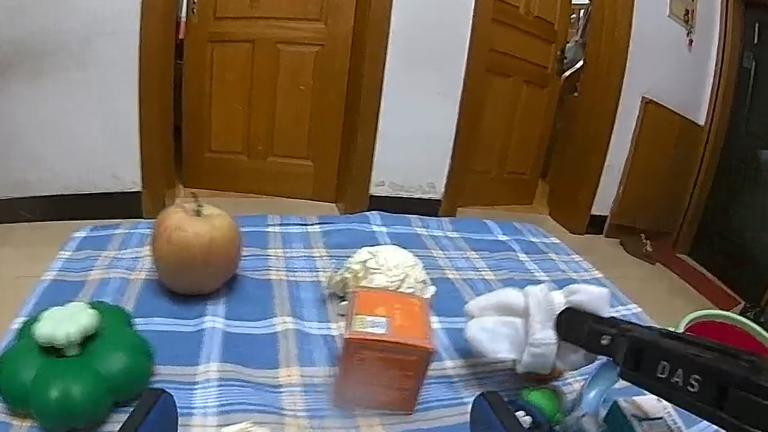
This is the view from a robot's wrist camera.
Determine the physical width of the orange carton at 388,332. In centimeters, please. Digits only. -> 4.3
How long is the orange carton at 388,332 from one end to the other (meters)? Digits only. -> 0.064
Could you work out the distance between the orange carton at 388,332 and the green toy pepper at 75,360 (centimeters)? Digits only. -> 16.1
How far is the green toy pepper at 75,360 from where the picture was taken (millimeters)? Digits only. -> 189
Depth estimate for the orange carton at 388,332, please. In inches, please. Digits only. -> 7.9
